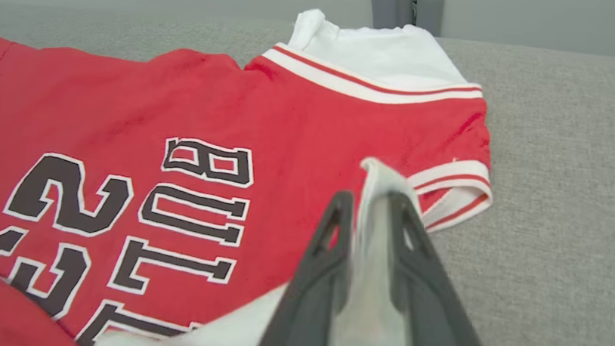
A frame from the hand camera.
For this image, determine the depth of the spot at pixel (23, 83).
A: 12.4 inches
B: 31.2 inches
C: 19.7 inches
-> A: 12.4 inches
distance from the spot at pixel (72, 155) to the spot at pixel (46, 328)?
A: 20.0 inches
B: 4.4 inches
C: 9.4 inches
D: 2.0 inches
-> B: 4.4 inches
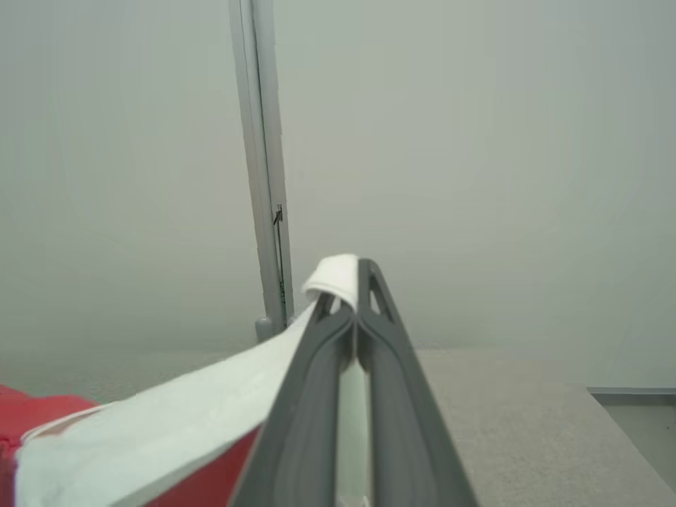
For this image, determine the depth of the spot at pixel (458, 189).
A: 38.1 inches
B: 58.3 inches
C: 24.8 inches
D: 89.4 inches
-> C: 24.8 inches
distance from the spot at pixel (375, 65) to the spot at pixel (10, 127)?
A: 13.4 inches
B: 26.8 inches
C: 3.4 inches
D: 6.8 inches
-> B: 26.8 inches
